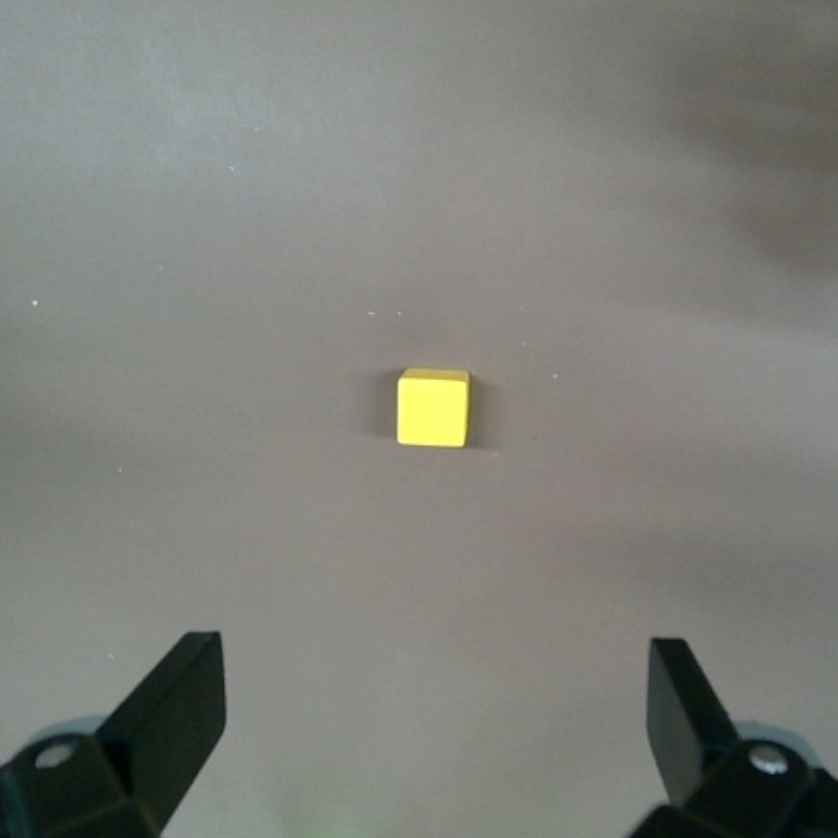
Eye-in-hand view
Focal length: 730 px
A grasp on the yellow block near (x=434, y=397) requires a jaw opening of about 2.0 in.
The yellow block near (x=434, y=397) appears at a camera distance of 20.5 in.
